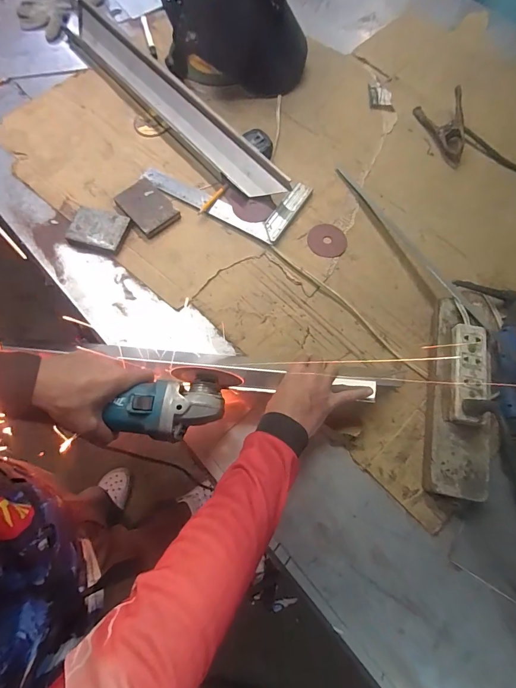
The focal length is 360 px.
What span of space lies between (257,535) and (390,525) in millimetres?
285

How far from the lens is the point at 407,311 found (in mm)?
611

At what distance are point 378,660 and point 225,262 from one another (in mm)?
610

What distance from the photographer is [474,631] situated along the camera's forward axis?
0.452 metres

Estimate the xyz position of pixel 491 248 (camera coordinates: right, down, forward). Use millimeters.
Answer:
(433, -177, 658)

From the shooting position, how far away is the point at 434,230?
666mm

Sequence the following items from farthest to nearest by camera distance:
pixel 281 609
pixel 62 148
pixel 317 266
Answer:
pixel 281 609 > pixel 62 148 > pixel 317 266

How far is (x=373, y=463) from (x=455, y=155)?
60.9cm

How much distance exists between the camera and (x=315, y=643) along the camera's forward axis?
1059 mm

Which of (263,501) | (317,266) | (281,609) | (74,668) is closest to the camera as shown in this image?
(74,668)

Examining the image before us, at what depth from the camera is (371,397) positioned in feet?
1.639

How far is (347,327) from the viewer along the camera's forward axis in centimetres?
60.1

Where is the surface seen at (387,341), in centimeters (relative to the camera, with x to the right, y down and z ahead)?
(21.6, -0.3, 59.1)

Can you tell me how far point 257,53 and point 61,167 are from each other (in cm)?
46.5

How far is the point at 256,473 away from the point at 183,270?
406 mm

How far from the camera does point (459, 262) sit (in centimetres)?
64.6

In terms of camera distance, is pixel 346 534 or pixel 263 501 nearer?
pixel 263 501

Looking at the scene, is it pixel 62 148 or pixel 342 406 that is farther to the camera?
pixel 62 148

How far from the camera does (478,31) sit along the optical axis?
81.3cm

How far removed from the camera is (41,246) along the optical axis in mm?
646

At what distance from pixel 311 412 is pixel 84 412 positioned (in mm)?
265

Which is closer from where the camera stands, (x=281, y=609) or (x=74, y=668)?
(x=74, y=668)

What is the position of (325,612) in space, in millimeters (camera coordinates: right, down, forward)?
(86, 343, 454)
